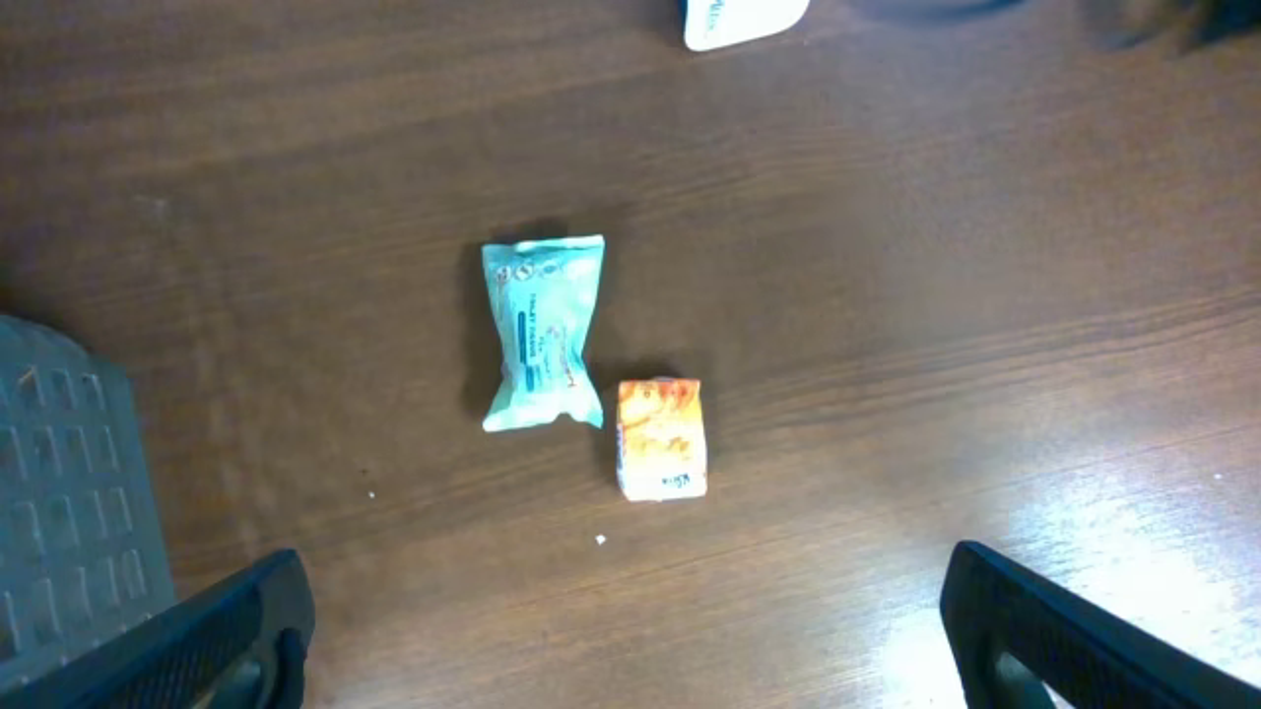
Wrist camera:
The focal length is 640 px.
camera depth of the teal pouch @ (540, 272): 39.4 centimetres
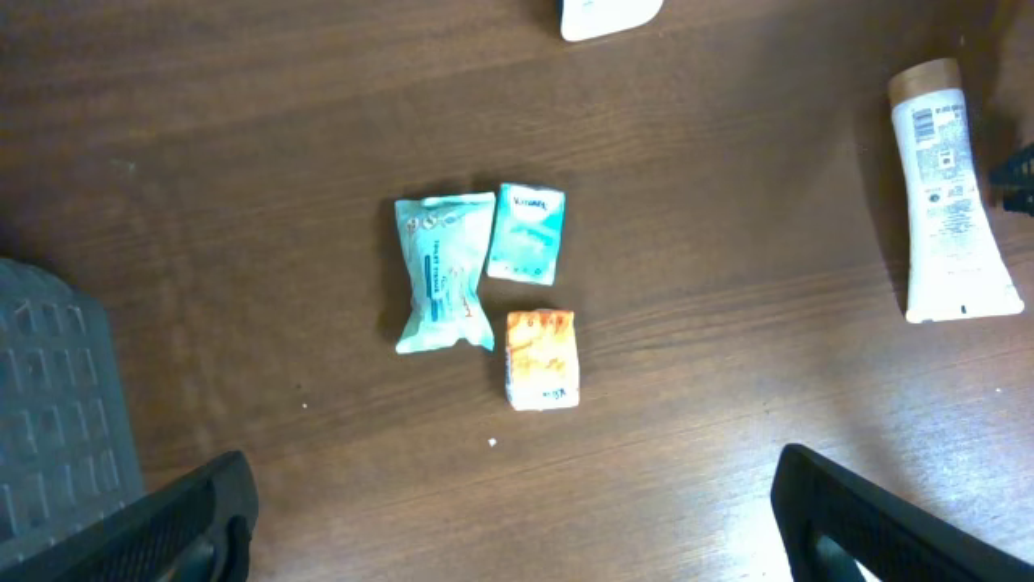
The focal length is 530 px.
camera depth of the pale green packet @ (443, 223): 39.5 centimetres
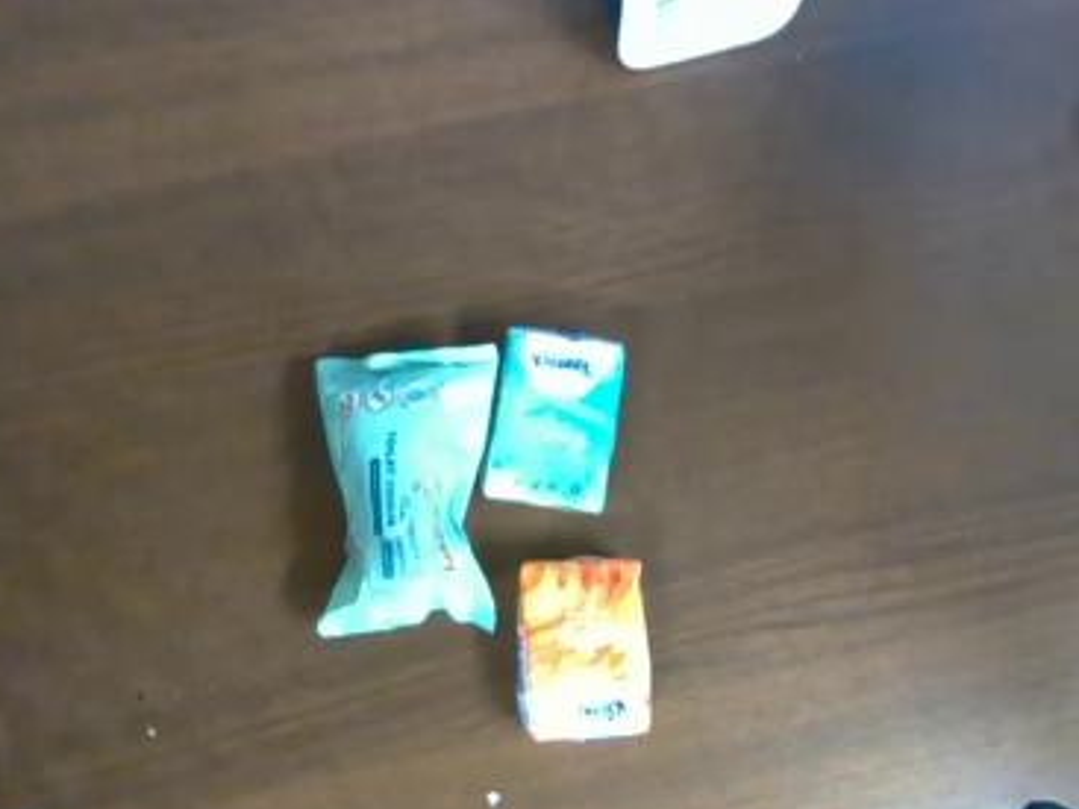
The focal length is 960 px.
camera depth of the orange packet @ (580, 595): 40.7 centimetres
